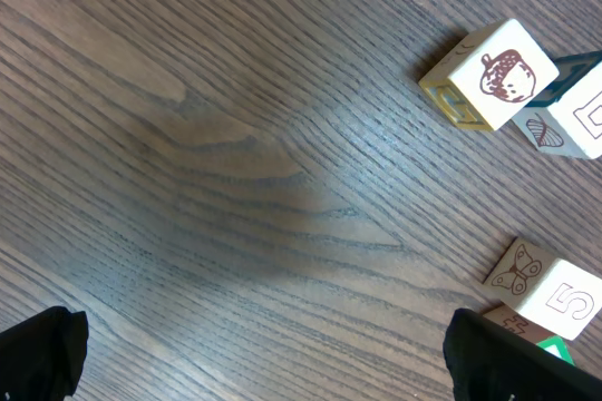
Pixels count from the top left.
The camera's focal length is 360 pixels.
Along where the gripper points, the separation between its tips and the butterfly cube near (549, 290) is 5cm.
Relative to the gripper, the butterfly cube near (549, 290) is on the right.
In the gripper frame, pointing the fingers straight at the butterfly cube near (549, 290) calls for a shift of 13cm right and 3cm down.
